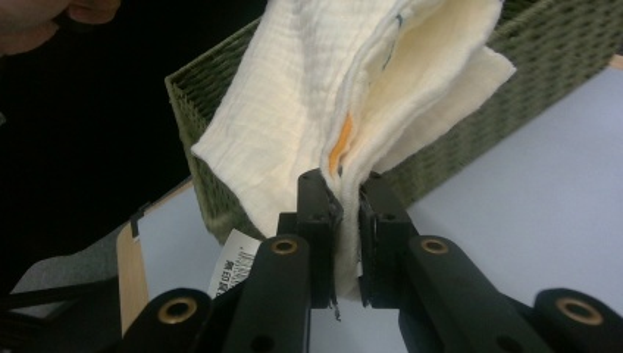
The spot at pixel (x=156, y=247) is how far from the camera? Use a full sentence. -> The distance from the camera to the spot at pixel (x=156, y=247) is 37.3 cm.
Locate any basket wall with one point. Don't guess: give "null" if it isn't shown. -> (x=529, y=50)
